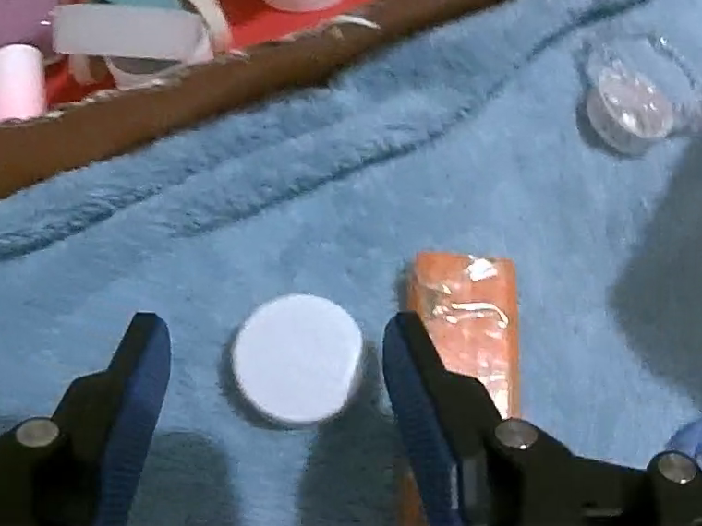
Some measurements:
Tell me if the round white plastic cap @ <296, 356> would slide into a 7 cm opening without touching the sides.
Yes.

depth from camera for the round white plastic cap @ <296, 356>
About 12.5 cm.

